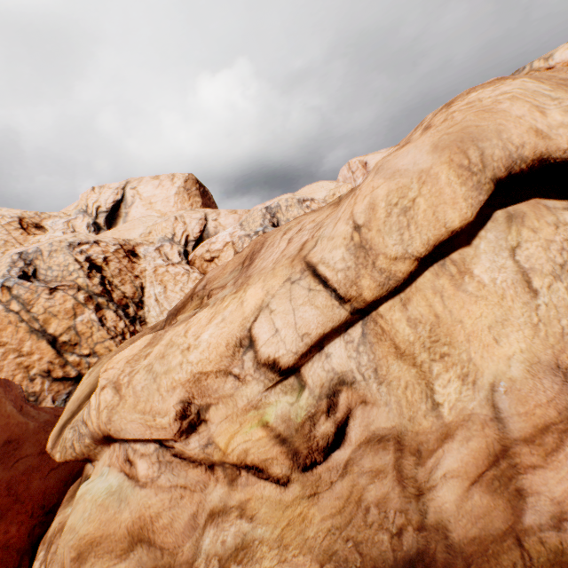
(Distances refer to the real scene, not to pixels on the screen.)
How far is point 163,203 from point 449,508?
239 feet

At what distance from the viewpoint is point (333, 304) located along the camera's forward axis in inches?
262

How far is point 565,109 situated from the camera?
622 centimetres

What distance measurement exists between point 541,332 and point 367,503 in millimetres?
5136

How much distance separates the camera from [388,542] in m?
5.91

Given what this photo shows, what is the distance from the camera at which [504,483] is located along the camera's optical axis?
5129 millimetres

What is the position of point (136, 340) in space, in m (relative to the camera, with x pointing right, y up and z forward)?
(-6.59, -2.51, 12.66)

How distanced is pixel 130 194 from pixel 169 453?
76.0 metres

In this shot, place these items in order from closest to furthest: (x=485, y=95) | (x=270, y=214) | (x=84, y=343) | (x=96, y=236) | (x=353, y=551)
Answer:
1. (x=353, y=551)
2. (x=485, y=95)
3. (x=84, y=343)
4. (x=96, y=236)
5. (x=270, y=214)

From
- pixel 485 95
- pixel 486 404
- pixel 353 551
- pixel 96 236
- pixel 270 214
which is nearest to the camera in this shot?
pixel 486 404

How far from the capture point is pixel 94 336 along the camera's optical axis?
28.6m

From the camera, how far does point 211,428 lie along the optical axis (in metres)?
6.91

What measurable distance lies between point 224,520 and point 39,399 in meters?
30.2

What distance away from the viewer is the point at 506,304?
580 cm

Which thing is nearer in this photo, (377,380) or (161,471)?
(377,380)

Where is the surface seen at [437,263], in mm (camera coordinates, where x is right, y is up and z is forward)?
(3615, 490, 6668)

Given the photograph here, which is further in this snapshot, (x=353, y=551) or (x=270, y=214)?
(x=270, y=214)

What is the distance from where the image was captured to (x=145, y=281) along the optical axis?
34938mm

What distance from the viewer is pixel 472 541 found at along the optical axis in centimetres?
505

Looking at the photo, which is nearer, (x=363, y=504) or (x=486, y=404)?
(x=486, y=404)

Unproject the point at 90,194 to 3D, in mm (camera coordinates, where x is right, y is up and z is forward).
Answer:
(-46730, 21494, 68438)

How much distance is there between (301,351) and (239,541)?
14.9 ft

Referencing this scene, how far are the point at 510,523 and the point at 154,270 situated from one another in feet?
124
